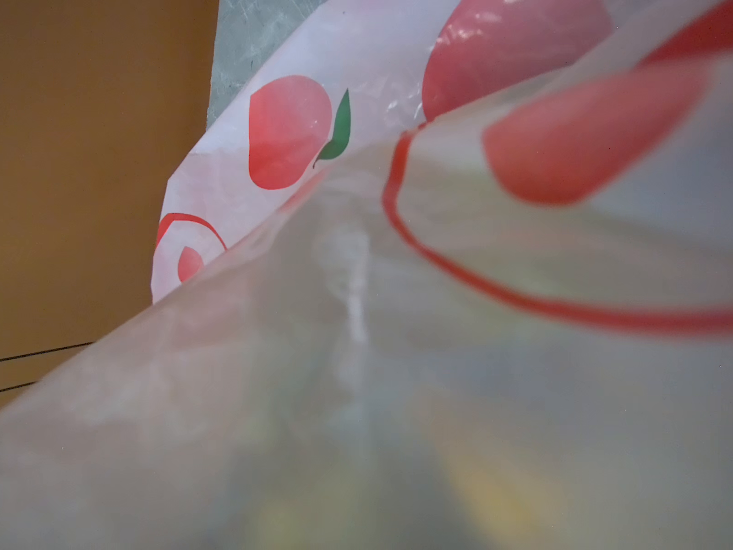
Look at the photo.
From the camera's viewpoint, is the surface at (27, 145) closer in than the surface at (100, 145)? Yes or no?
Yes
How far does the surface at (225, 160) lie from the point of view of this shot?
170 mm
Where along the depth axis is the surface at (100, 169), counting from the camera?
331 mm
